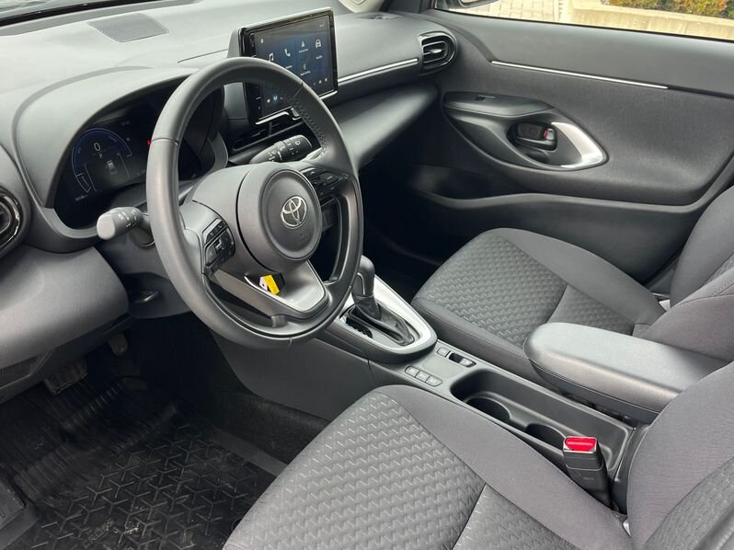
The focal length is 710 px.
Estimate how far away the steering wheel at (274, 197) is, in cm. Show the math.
Endpoints: (254, 58), (254, 348)
Actual size ≈ 37.3 cm
Apparent size = 348 − 58 = 290 px
Distance = focal length × actual size ÷ apparent size = 710 × 37.3 ÷ 290 = 91.3 cm
